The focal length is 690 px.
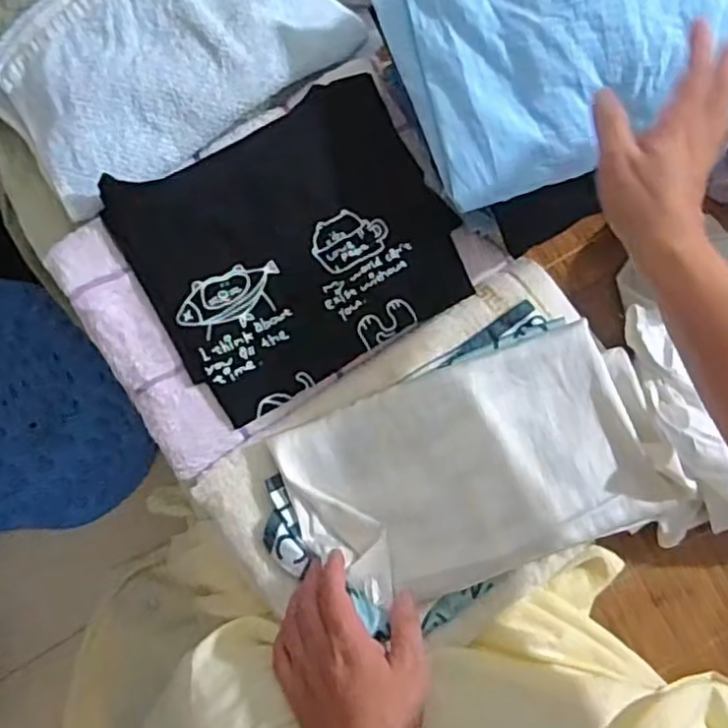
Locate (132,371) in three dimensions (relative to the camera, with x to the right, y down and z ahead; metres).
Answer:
(-0.187, 0.007, 0.576)

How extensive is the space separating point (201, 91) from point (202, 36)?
4.8cm

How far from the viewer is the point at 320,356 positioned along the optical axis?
1.894 feet

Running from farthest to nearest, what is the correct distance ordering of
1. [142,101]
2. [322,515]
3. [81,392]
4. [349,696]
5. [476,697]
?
[81,392] → [142,101] → [322,515] → [476,697] → [349,696]

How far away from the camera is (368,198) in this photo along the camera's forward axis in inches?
23.59

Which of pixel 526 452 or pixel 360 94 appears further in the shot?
pixel 360 94

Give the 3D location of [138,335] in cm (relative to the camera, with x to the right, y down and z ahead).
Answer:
(-18.7, -2.3, 59.1)

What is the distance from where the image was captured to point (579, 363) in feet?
1.822

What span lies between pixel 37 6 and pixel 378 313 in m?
0.397

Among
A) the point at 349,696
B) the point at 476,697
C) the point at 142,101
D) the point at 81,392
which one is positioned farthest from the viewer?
the point at 81,392

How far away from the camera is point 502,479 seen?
0.541m

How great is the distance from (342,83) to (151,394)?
308 millimetres

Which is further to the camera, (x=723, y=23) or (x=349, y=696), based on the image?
(x=723, y=23)

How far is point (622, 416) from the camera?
1.767 feet

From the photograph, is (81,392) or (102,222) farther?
(81,392)

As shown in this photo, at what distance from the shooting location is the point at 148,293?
59.2 cm

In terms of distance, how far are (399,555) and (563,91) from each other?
1.240 feet

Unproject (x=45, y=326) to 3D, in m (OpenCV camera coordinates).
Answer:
(-0.414, -0.049, 0.933)

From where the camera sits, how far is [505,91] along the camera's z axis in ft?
1.752

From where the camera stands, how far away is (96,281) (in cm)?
57.9

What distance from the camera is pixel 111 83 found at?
1.966ft

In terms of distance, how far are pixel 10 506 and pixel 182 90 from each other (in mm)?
696

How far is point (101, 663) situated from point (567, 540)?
2.326ft
